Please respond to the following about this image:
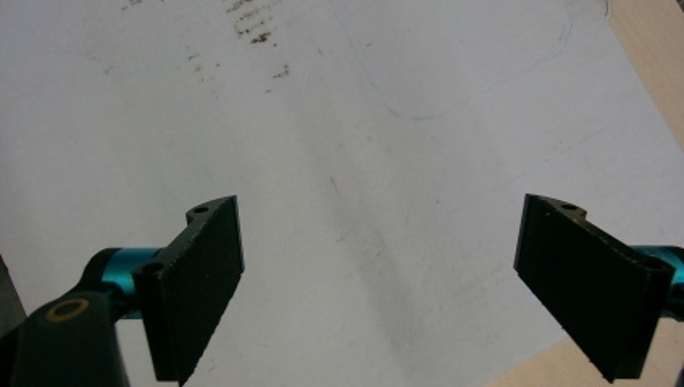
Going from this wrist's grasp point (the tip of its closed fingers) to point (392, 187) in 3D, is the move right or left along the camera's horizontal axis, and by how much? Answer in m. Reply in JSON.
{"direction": "right", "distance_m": 0.030}

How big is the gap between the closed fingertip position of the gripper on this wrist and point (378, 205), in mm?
154

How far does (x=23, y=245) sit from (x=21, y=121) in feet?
0.303

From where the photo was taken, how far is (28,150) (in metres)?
0.258

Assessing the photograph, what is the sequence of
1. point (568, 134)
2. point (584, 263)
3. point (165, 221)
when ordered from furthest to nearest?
point (568, 134)
point (165, 221)
point (584, 263)

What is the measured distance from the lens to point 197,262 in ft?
0.245

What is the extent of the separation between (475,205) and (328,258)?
119 millimetres

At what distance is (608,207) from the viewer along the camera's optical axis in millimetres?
274

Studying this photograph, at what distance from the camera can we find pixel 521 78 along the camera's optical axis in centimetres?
28.1

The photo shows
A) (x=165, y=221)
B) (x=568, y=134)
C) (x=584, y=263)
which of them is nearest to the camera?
(x=584, y=263)

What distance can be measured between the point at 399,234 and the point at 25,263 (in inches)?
10.71

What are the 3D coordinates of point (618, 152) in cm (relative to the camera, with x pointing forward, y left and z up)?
(27.9, -22.2, 3.3)

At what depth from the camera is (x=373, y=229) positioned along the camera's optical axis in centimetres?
26.4

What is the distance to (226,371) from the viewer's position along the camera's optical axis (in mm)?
249

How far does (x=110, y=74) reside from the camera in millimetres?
266

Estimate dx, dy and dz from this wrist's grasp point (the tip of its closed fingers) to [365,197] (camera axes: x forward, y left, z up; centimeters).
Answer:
(15.3, -0.9, 0.3)

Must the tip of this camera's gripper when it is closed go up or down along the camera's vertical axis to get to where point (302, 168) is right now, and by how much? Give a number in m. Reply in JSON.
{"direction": "up", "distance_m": 0.025}

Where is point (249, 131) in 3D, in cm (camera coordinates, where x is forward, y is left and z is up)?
(26.7, 7.0, 4.7)

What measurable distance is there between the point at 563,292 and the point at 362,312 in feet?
0.622

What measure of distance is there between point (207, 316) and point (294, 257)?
7.14 inches

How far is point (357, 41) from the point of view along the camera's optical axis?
0.278 m

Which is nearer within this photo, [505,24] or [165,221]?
[165,221]

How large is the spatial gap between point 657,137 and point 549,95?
9.5cm

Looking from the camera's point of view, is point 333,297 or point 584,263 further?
point 333,297

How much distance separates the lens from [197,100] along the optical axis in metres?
0.267

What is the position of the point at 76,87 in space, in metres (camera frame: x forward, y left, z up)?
(0.264, 0.201, 0.080)
